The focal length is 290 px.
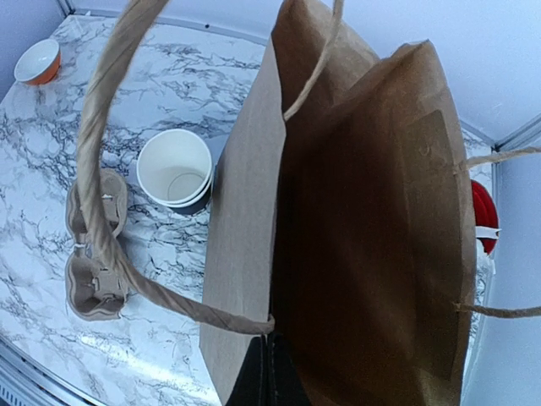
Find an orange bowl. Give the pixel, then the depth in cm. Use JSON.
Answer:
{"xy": [38, 61], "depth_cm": 45.6}

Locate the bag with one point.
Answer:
[363,237]

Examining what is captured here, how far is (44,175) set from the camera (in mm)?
420

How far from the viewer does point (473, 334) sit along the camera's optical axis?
402mm

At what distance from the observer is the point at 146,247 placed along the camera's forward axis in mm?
405

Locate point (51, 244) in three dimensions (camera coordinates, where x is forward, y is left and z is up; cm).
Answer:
(38.8, 34.8, -7.2)

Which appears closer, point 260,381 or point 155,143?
point 260,381

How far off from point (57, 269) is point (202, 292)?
244mm

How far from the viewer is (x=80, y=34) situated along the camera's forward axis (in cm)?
52.3

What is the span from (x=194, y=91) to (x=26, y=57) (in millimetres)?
420

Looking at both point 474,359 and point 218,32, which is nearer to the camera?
point 474,359

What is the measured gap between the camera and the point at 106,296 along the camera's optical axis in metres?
0.373

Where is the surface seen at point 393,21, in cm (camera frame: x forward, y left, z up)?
(41.5, -23.0, 31.8)

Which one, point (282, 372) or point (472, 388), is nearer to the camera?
point (282, 372)

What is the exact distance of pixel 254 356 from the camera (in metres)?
0.077

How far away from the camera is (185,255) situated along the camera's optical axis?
407mm

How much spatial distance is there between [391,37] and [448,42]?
0.109 meters

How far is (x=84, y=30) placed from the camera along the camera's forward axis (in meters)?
0.528

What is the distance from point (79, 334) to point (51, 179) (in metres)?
0.266
